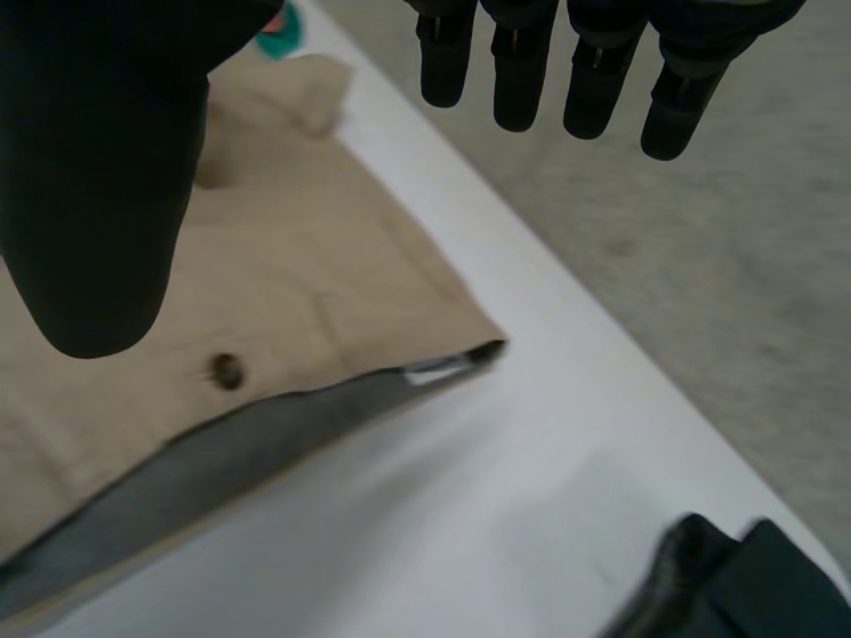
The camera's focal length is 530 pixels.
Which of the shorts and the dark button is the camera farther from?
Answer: shorts
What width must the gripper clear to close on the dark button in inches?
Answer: 0.6
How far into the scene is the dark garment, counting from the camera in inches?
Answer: 11.5
